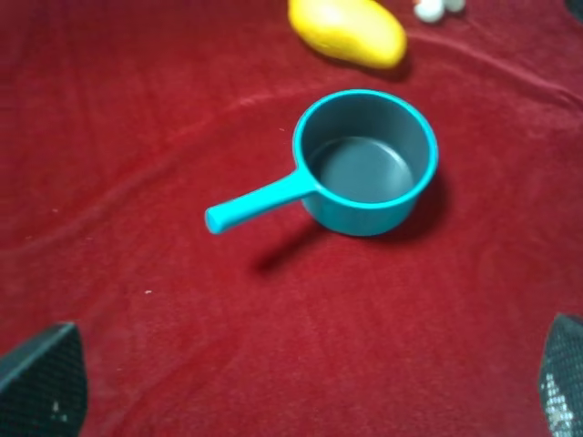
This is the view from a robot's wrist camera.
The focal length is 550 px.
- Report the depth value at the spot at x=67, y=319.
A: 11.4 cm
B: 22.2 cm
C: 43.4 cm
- C: 43.4 cm
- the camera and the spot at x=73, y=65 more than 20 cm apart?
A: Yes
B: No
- A: Yes
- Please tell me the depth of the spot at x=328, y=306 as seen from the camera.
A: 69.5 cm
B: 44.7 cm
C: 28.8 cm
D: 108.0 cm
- B: 44.7 cm
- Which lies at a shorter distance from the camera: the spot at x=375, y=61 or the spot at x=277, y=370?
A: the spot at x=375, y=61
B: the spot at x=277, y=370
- B: the spot at x=277, y=370
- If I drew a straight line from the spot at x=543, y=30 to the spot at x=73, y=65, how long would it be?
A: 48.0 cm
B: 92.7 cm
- A: 48.0 cm
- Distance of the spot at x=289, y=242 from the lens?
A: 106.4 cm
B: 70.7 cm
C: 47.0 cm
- C: 47.0 cm
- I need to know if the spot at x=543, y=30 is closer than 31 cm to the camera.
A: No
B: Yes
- A: No
